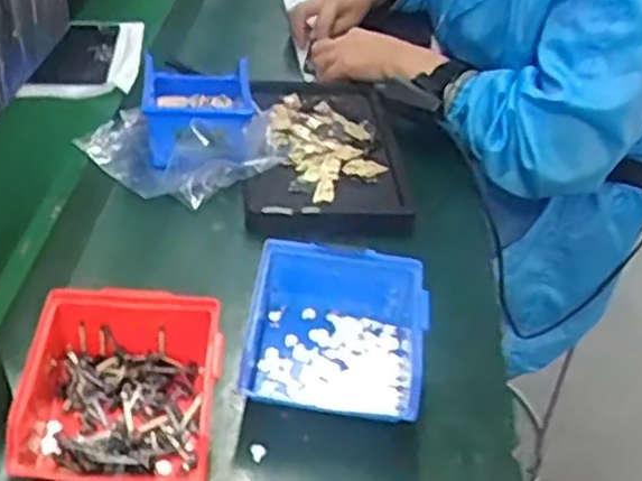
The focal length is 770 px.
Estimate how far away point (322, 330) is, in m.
0.54
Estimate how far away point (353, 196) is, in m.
0.79
